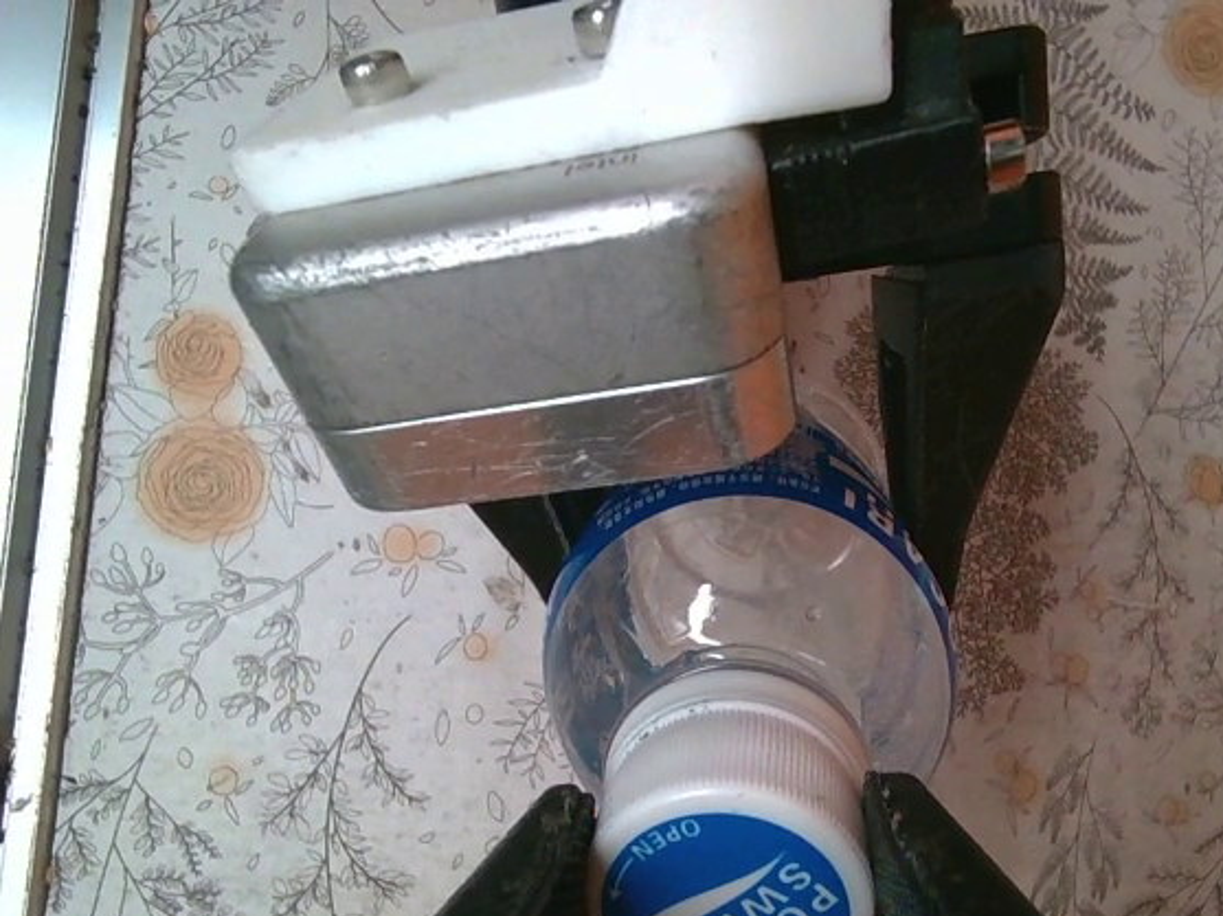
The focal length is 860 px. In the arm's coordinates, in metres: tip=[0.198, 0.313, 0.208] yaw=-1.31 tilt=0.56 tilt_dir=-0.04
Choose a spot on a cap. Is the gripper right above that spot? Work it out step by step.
Cap: at (730, 866)
Going straight down, the gripper lands at: (723, 821)
Gap right in the picture ≈ -0.002 m
Gap up in the picture ≈ 0.000 m
Picture right, in the arm's axes = (cos(yaw), sin(yaw)) = (cos(-1.31), sin(-1.31)) = (0.258, -0.966)
Picture up, in the arm's axes = (-sin(yaw), cos(yaw)) = (0.966, 0.258)
Move = gap right × picture right + gap up × picture up = -0.002 × (0.258, -0.966) + 0.000 × (0.966, 0.258) = (-0.001, 0.002) m
New position = tip + move = (0.198, 0.313) + (-0.001, 0.002) = (0.197, 0.315) m
Distance to move = √((-0.001)² + 0.002²) = 0.002 m
Lined up (within 0.02 m)? 0.002 < 0.02, so yes
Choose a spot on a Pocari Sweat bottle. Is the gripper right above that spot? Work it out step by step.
Pocari Sweat bottle: at (749, 635)
Going straight down, the gripper lands at: (723, 821)
Gap right in the picture ≈ 0.005 m
Gap up in the picture ≈ 0.020 m
Picture right, in the arm's axes = (cos(yaw), sin(yaw)) = (cos(-1.31), sin(-1.31)) = (0.258, -0.966)
Picture up, in the arm's axes = (-sin(yaw), cos(yaw)) = (0.966, 0.258)
Move = gap right × picture right + gap up × picture up = 0.005 × (0.258, -0.966) + 0.020 × (0.966, 0.258) = (0.021, 0.000) m
New position = tip + move = (0.198, 0.313) + (0.021, 0.000) = (0.219, 0.313) m
Distance to move = √(0.021² + 0.000²) = 0.021 m
Lined up (within 0.02 m)? 0.021 ≥ 0.02, so no
